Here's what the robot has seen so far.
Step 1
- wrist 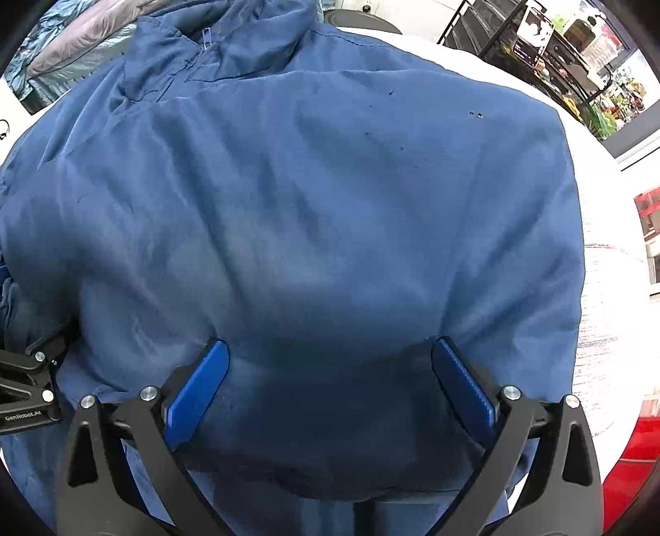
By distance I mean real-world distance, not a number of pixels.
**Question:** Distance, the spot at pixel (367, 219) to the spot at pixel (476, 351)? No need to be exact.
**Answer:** 0.08 m

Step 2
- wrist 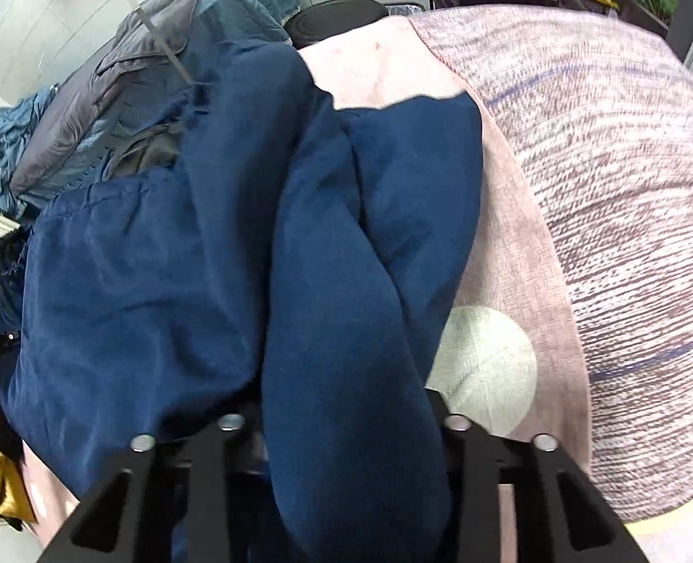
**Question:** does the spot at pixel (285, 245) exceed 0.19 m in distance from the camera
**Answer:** No

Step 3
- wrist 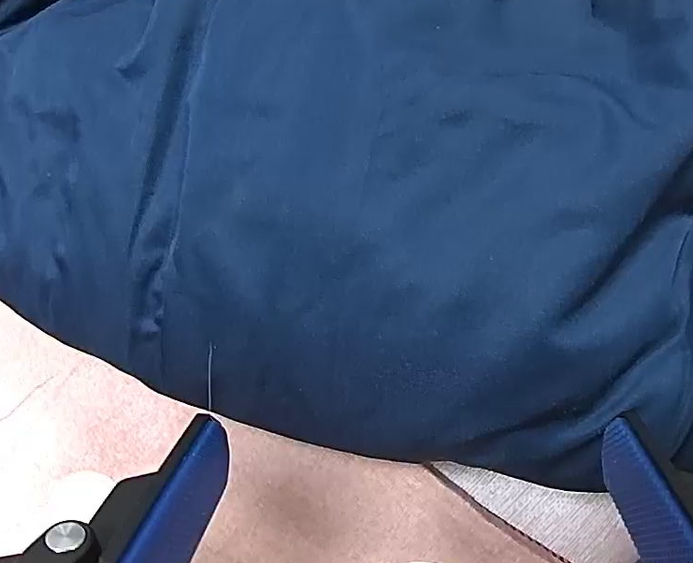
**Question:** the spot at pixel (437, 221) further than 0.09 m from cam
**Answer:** Yes

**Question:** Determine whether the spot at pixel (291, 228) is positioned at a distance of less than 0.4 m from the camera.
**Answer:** Yes

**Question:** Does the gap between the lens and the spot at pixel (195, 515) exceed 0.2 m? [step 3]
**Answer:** No

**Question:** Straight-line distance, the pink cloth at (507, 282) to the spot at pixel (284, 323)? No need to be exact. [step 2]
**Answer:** 0.12 m

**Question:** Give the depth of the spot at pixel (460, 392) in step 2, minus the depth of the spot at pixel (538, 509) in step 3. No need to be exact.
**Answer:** -0.11 m

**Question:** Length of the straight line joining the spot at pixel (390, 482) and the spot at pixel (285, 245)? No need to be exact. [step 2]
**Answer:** 0.09 m

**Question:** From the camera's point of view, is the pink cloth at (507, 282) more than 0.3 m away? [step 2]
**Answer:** No

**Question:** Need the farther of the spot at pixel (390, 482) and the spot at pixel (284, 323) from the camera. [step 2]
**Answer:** The spot at pixel (284, 323)

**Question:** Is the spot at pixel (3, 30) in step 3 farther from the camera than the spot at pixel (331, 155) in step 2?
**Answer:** Yes

